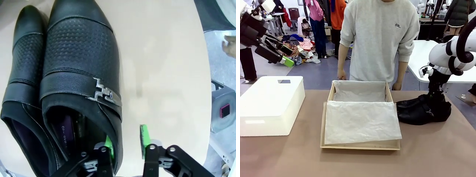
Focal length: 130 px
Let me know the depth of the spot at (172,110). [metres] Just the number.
0.176
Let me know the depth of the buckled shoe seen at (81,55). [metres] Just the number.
0.129
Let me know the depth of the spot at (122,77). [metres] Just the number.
0.178
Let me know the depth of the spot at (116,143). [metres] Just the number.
0.114
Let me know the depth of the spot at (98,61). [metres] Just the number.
0.134
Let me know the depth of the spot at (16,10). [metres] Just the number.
0.183
